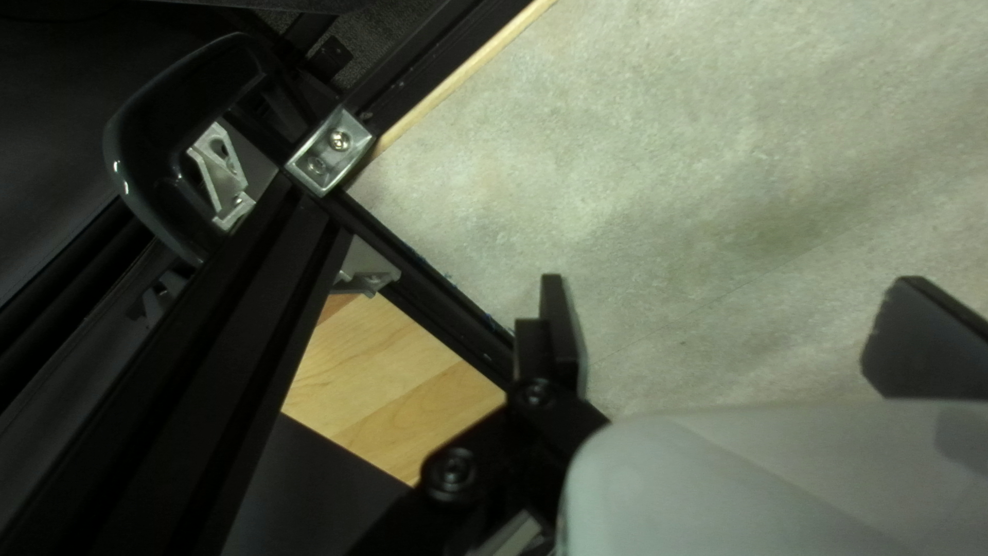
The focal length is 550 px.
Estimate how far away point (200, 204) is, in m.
0.243
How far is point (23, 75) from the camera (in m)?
0.614
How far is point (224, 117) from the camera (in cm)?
21.1
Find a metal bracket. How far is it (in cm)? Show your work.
Pixel: (334, 149)
Opposite edges: (303, 182), (359, 121)
Size in pixels = sqrt((359 - 303)^2 + (182 - 121)^2) = 83 px
Actual size: about 3.4 cm
Distance = focal length * actual size / size in pixels = 550 * 3.4 / 83 = 22.5 cm
